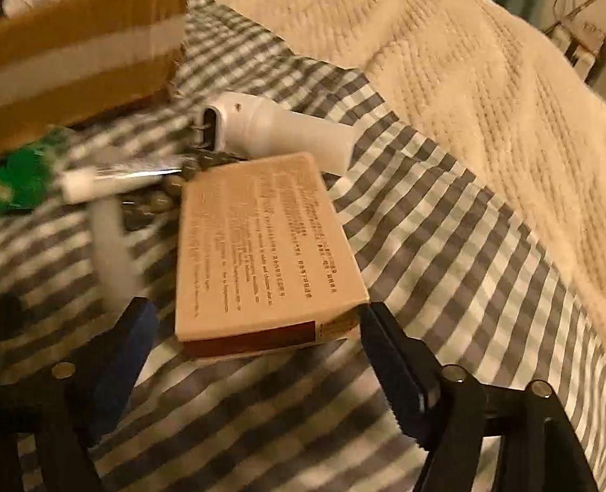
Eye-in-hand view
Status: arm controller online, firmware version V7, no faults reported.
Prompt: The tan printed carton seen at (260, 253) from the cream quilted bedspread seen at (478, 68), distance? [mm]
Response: 305

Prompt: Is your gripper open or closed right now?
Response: The gripper is open, with its two fingers spread apart.

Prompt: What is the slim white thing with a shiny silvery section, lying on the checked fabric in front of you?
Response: A small tube

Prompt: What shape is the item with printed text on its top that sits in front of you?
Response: It is a rectangular block shape.

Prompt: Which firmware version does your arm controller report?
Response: The arm controller reports firmware version V7.

